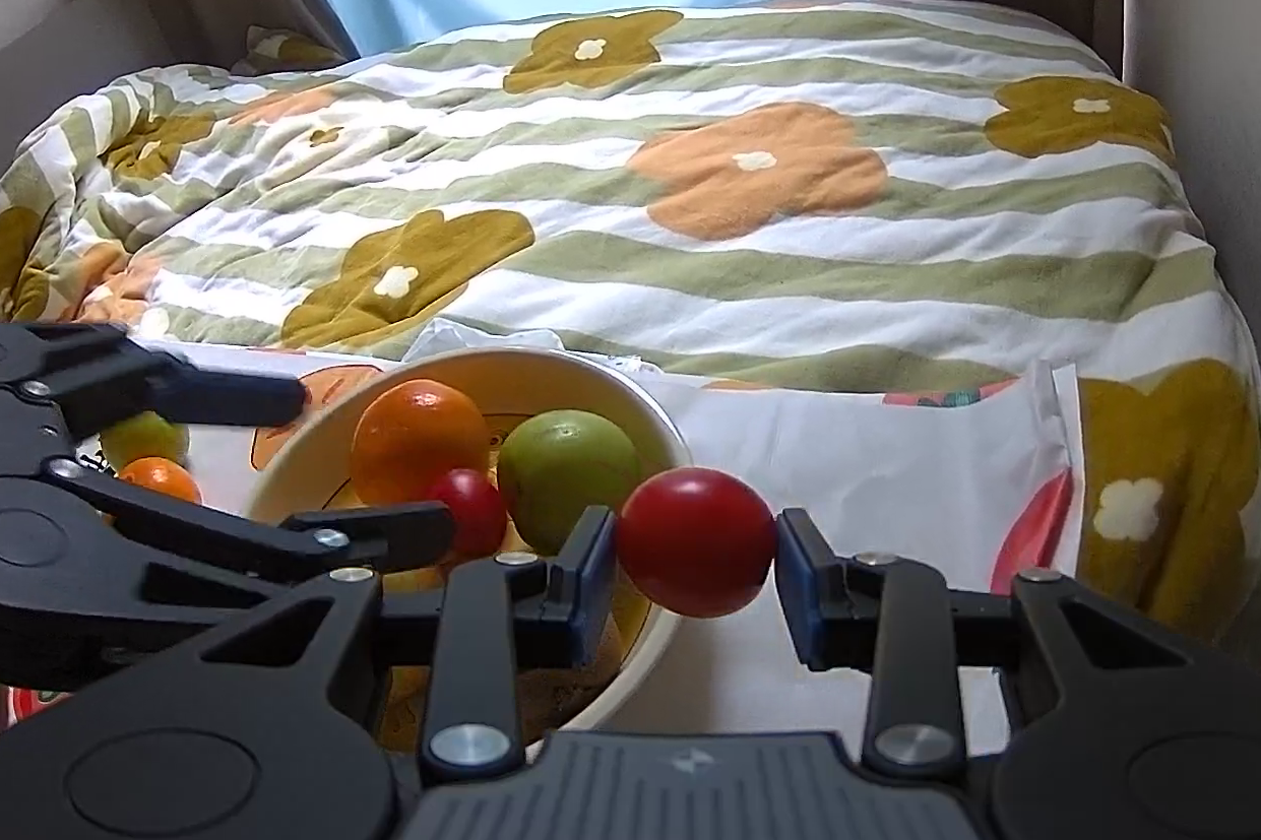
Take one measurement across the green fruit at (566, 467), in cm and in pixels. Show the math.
Actual span ≈ 5.1 cm
Edges: (509, 509), (620, 429)
Span in the image = sqrt((620 - 509)^2 + (509 - 429)^2) = 137 px
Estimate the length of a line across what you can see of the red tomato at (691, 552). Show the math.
Actual span ≈ 2.8 cm
Edges: (672, 611), (718, 471)
Span in the image = sqrt((718 - 672)^2 + (611 - 471)^2) = 147 px
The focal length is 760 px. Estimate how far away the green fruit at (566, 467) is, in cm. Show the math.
Distance = focal length * actual span / span in the image = 760 * 5.1 / 137 = 28.3 cm
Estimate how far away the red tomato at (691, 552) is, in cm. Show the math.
Distance = focal length * actual span / span in the image = 760 * 2.8 / 147 = 14.5 cm
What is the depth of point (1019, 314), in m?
0.592
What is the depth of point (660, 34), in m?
1.119
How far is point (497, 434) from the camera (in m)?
0.332
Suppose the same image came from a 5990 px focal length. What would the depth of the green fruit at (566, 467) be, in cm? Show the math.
Distance = focal length * actual span / span in the image = 5990 * 5.1 / 137 = 223.0 cm
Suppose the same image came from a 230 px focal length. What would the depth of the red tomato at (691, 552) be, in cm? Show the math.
Distance = focal length * actual span / span in the image = 230 * 2.8 / 147 = 4.4 cm
